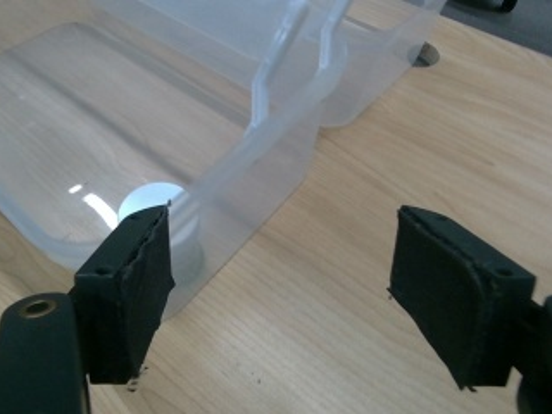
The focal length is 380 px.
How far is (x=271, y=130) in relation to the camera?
17.1 cm

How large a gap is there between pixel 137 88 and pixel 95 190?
0.112m

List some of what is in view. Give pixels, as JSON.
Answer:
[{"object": "cap", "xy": [150, 200]}]

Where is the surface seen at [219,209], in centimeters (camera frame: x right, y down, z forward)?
(-3.0, 0.1, 19.8)

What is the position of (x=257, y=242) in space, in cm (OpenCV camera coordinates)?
(-1.2, 2.3, 24.6)

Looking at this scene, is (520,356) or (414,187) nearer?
(520,356)

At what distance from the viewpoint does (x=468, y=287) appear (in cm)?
7.5

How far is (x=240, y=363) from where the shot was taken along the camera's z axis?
7.98 inches

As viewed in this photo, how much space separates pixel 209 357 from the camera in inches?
7.98

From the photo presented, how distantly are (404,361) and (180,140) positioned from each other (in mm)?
216

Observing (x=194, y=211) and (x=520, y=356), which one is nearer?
(x=520, y=356)

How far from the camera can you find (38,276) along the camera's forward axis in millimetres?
219

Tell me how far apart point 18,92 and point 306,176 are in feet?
0.847

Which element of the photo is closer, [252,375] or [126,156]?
[252,375]

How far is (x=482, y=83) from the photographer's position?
362mm

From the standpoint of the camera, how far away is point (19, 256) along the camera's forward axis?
0.737 ft

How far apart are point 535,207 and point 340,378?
193mm

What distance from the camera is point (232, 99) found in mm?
322
